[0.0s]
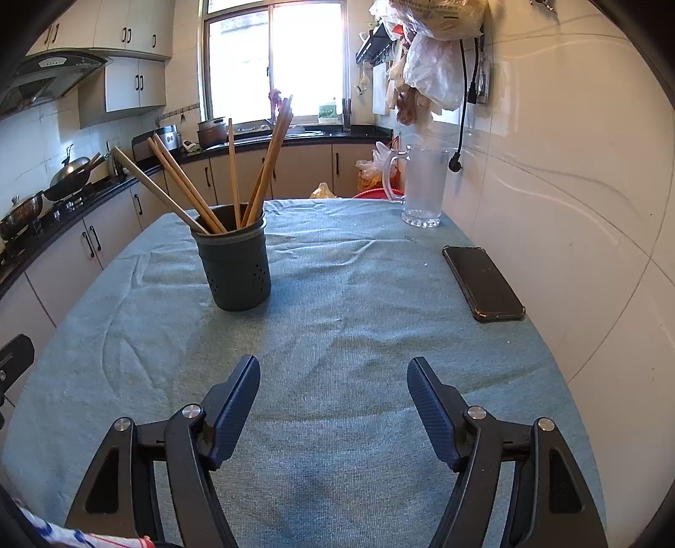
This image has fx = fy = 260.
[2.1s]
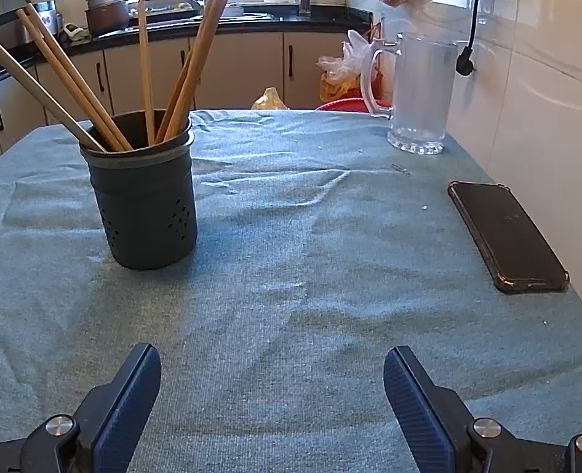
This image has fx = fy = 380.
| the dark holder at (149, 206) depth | 25 cm |
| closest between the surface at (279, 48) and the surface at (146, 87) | The surface at (146, 87) |
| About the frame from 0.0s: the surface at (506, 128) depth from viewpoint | 37 cm |
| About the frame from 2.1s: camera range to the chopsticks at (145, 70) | 26 cm |
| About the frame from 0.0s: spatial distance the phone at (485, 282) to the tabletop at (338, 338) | 22 cm |
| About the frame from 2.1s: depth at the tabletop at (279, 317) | 25 cm |
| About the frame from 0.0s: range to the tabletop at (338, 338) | 26 cm |
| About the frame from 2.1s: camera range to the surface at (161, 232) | 26 cm |
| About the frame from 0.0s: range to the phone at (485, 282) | 31 cm |
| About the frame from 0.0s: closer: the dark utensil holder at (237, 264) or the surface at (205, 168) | The dark utensil holder at (237, 264) |
